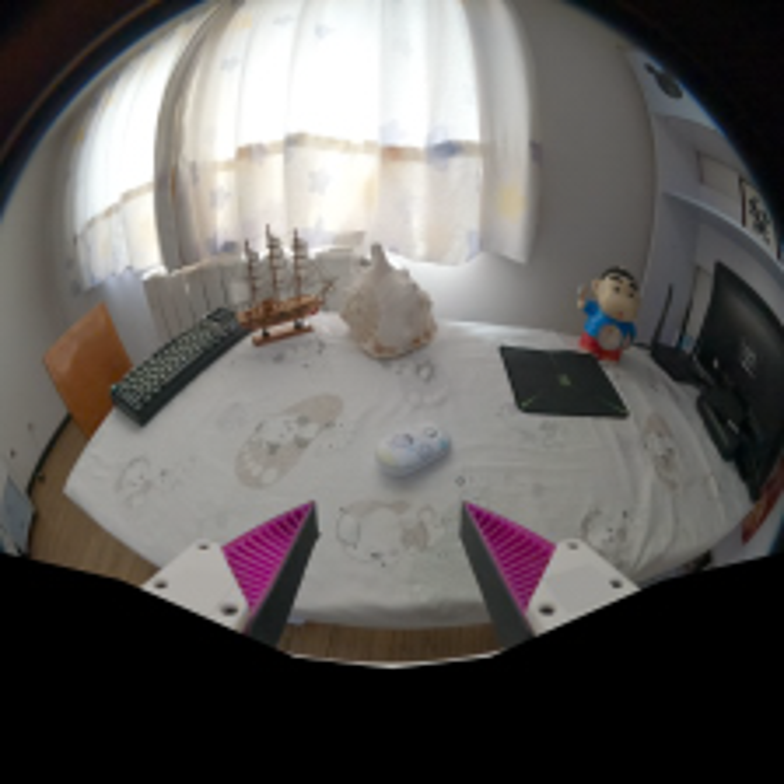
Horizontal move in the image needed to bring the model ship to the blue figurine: right.
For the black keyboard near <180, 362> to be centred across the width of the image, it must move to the right.
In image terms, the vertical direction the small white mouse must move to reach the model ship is up.
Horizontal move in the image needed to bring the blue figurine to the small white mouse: left.
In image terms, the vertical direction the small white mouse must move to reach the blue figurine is up.
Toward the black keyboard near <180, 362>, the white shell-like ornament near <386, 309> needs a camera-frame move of 0.382 m left, 0.090 m down and 0.063 m back.
